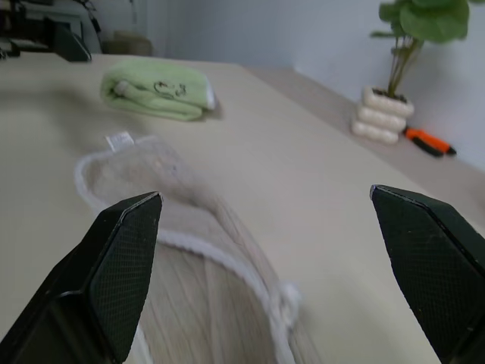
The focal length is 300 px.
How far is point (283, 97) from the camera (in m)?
0.66
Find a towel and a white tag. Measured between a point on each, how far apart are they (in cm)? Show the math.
Towel: pixel (150, 86), depth ≈ 44.1 cm
White tag: pixel (120, 140), depth ≈ 32.4 cm
Difference across the image ≈ 9.5 cm
Depth difference = 44.1 - 32.4 = 11.7 cm
Distance = √(difference across the image² + depth difference²) = √(9.5² + 11.7²) = 15.1 cm
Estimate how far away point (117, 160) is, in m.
0.32
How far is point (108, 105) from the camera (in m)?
0.45
